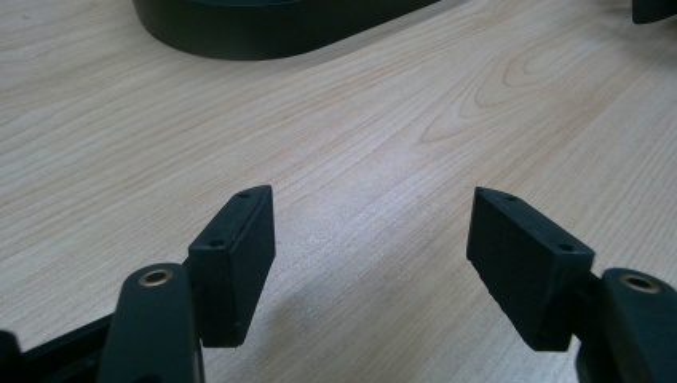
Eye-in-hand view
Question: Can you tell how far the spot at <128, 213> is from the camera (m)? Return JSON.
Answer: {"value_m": 0.133}

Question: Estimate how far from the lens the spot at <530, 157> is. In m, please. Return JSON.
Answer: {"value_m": 0.164}

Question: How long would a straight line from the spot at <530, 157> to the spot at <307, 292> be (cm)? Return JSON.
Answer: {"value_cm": 12.3}

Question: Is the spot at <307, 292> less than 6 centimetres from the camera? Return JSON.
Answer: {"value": false}

